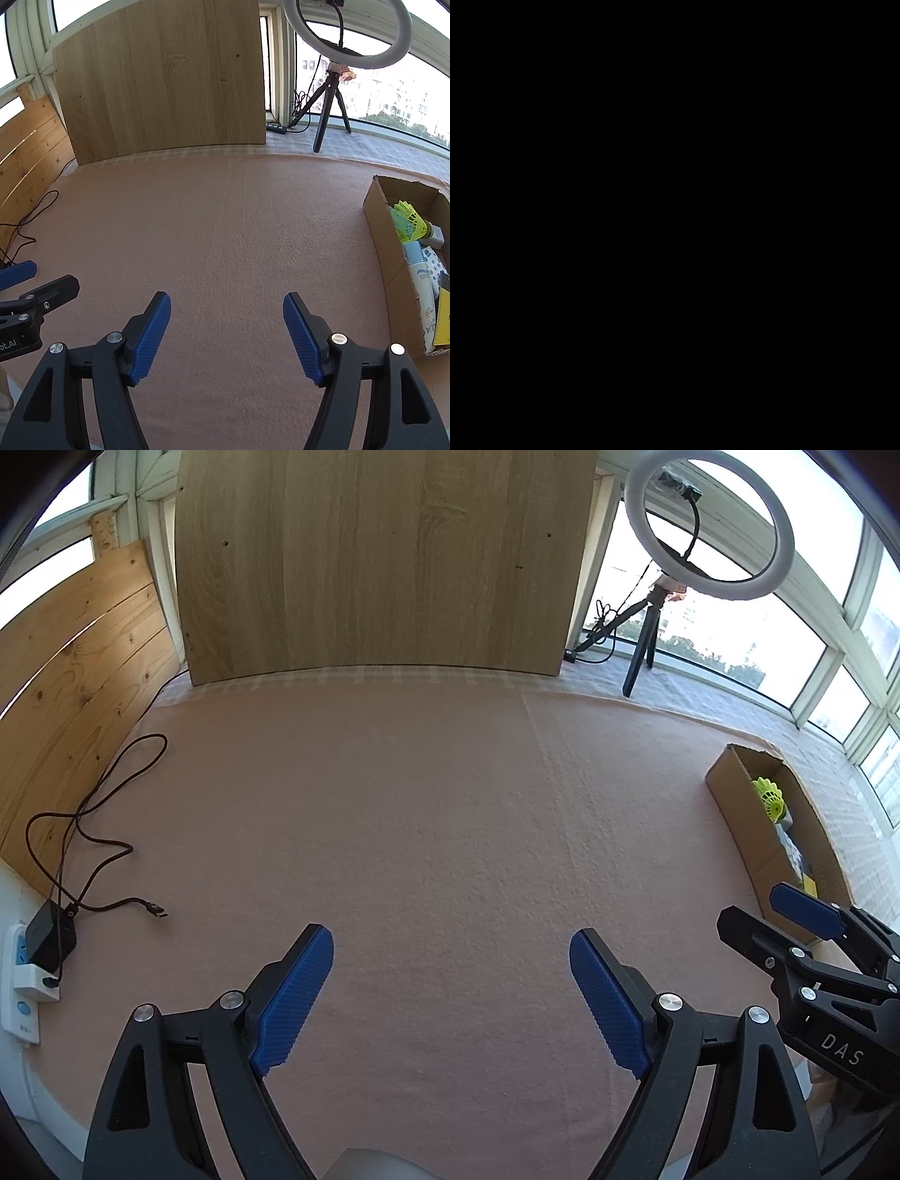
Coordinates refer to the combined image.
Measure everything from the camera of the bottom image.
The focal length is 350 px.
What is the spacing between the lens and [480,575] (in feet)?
1.124

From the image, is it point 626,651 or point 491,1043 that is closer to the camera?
point 491,1043

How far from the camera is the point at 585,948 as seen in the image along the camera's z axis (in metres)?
0.092

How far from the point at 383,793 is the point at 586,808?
0.614 feet

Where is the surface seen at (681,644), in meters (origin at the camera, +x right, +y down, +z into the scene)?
(0.504, -0.414, 0.551)

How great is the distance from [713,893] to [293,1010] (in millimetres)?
358

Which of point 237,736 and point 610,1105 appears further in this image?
point 237,736

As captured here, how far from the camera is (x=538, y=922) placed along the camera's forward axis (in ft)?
0.792

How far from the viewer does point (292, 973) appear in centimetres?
7.8

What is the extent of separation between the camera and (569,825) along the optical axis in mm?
295

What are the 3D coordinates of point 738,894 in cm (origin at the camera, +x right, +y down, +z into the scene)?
(30.1, 6.5, 26.9)

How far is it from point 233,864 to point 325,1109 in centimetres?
19.6

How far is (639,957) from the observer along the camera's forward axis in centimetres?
22.9

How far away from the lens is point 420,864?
25.9 cm

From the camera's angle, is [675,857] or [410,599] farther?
[410,599]

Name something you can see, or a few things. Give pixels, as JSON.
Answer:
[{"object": "dark cable", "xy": [99, 797]}]

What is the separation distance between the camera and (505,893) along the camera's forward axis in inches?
9.95

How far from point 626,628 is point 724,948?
60.3 cm
